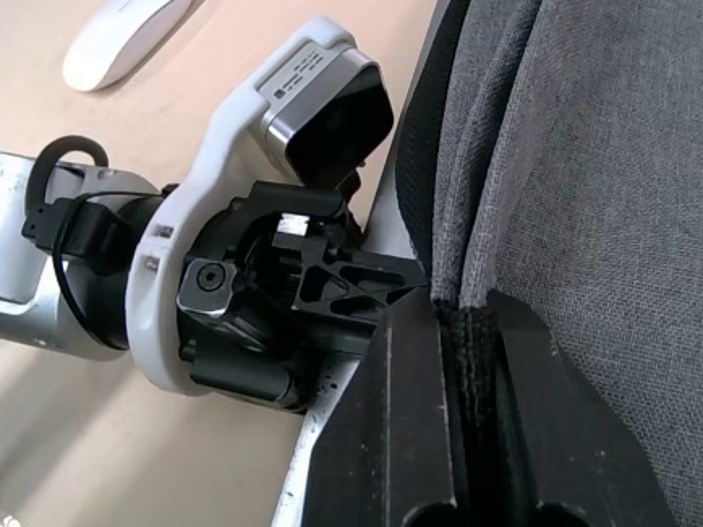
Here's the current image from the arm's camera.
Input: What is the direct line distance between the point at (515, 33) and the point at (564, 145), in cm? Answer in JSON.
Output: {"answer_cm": 3.3}
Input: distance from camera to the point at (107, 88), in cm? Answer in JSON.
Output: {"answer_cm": 40.9}
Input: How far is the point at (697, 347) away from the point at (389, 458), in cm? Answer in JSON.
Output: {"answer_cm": 6.0}
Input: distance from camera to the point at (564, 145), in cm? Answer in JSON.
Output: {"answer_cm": 12.2}
